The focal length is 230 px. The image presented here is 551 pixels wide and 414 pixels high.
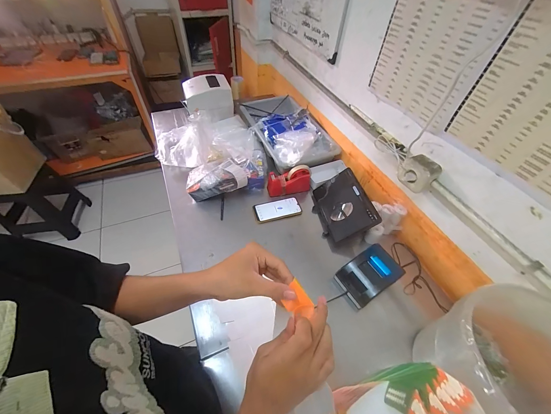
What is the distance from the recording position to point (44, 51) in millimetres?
1659

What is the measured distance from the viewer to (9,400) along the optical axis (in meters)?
0.15

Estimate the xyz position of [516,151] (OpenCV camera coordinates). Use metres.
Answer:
(0.469, -0.109, 0.457)

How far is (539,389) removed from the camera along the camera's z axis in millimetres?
462

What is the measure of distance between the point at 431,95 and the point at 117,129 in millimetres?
2268

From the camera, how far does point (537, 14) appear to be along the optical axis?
1.254 feet

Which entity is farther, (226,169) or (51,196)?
(51,196)

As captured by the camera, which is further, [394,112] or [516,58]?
[394,112]

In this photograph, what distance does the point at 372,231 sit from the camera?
76.1 cm

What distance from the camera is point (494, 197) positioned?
20.41 inches

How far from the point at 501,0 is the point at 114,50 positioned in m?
2.18

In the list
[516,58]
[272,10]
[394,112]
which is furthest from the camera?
[272,10]

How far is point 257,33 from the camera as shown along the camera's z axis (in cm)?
127.3

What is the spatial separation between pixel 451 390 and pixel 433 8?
73.2cm

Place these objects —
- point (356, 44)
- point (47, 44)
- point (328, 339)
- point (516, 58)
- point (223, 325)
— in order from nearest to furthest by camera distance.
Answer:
point (328, 339)
point (516, 58)
point (223, 325)
point (356, 44)
point (47, 44)

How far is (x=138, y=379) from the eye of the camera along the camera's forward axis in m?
0.29

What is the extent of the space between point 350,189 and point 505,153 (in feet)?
1.30

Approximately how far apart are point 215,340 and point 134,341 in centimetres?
33.0

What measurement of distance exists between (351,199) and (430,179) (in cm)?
23.7

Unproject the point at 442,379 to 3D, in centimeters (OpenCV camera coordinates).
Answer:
(25.5, 26.3, 35.8)

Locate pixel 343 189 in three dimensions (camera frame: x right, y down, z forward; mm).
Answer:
(241, -64, 830)

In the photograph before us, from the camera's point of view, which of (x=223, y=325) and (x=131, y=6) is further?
(x=131, y=6)

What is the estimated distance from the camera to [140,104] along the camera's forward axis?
1.84 meters
